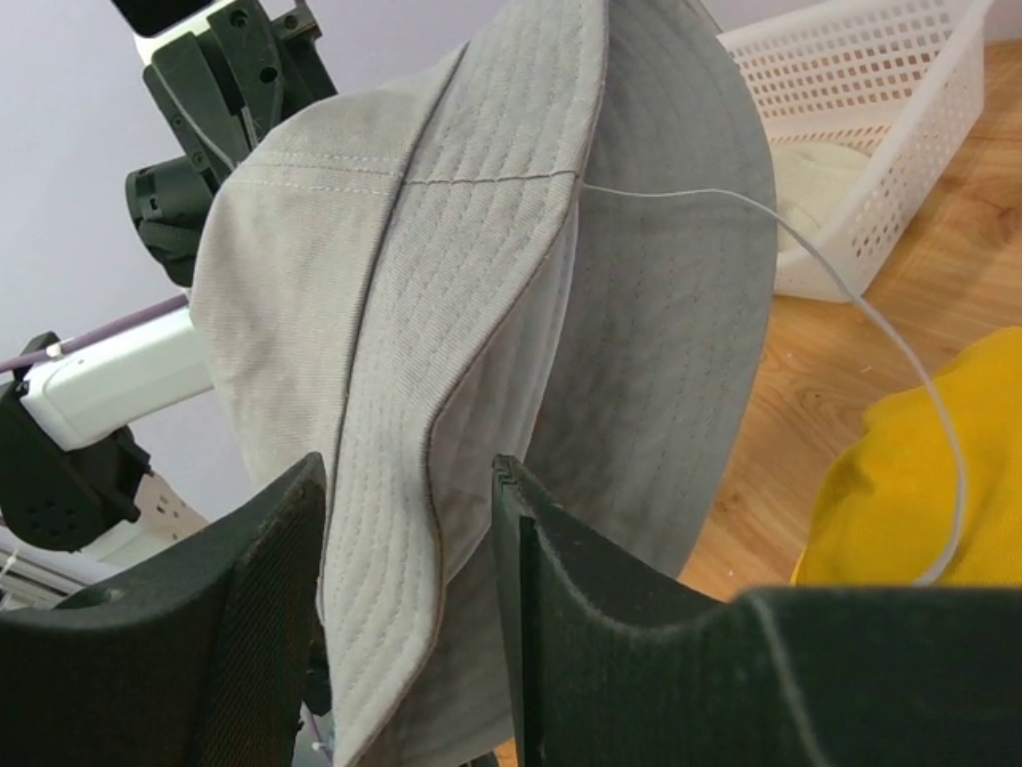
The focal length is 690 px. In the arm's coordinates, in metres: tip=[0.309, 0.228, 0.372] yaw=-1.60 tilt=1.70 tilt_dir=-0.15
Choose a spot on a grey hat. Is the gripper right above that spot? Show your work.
Grey hat: at (462, 310)
Spot straight below the gripper: (420, 475)
Offset right in the picture ≈ 0.023 m
Offset up in the picture ≈ 0.029 m
Picture right, in the arm's axes = (cos(yaw), sin(yaw)) = (cos(-1.60), sin(-1.60)) = (-0.029, -1.000)
Picture up, in the arm's axes = (-sin(yaw), cos(yaw)) = (1.000, -0.029)
Move = offset right * picture right + offset up * picture up = 0.023 * (-0.029, -1.000) + 0.029 * (1.000, -0.029) = (0.028, -0.024) m
Target = tip + move = (0.309, 0.228) + (0.028, -0.024) = (0.337, 0.204) m
Distance to move = sqrt(0.028^2 + (-0.024)^2) = 0.037 m
Lined up (within 0.02 m)? 0.037 >= 0.02, so no
